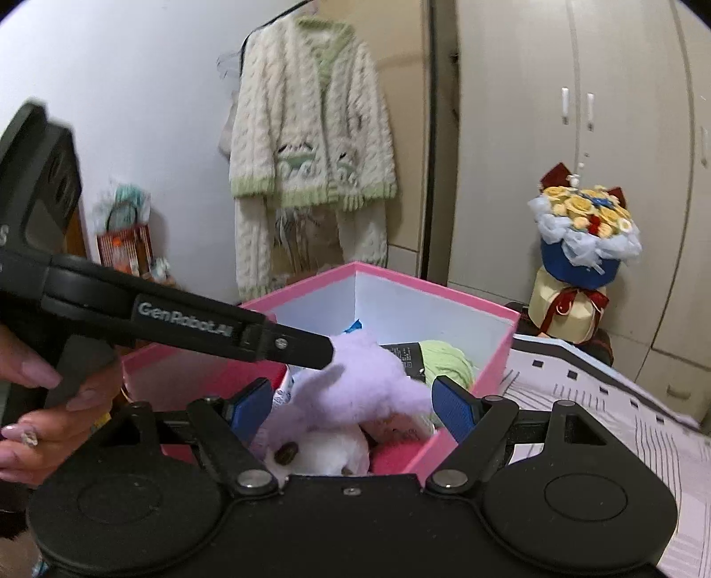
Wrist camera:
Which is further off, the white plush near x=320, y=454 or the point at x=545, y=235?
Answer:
the point at x=545, y=235
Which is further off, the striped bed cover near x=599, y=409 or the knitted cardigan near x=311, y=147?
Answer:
the knitted cardigan
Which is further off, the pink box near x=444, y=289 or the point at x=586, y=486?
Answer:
the pink box near x=444, y=289
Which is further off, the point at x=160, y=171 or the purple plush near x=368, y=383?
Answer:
the point at x=160, y=171
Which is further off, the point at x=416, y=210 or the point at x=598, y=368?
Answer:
the point at x=416, y=210
